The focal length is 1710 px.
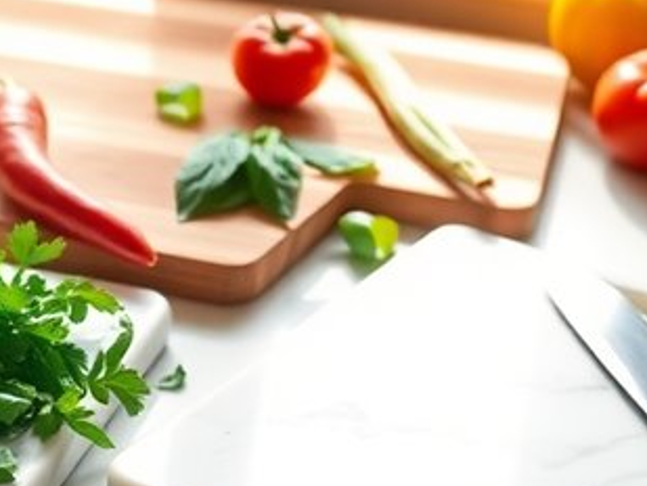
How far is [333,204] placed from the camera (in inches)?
49.4

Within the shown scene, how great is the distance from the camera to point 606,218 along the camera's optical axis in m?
1.33

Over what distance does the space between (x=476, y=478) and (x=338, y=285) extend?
27cm

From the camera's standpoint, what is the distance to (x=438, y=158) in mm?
1300

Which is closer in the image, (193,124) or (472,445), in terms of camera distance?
(472,445)

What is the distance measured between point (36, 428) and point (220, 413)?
0.11 m

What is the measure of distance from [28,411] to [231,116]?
0.45 metres

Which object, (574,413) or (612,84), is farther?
(612,84)

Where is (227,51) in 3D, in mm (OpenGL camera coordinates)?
(-82, 164, -1463)

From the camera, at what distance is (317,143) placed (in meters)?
1.32

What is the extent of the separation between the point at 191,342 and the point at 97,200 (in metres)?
0.13

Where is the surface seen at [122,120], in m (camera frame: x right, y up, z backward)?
(-0.16, 0.10, -1.32)

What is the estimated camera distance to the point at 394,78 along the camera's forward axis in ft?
4.56

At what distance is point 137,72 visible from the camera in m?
1.40

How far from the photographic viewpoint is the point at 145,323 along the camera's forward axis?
3.55ft

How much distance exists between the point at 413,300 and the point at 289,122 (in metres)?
0.27

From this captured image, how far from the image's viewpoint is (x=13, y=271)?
112 cm

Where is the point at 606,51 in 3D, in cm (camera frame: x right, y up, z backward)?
(23, 16, -145)

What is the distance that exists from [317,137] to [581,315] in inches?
11.8

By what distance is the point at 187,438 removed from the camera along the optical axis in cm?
97
